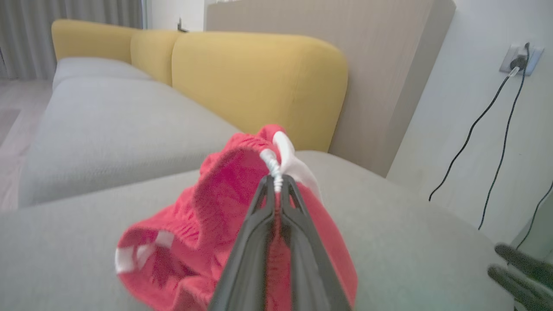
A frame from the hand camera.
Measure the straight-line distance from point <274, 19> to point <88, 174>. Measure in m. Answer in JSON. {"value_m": 1.076}
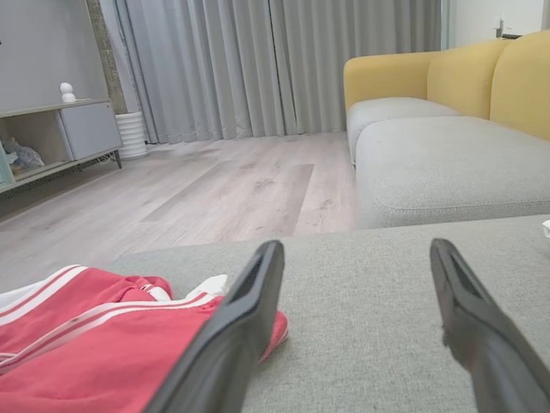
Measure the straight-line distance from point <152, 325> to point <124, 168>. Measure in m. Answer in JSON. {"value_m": 2.987}
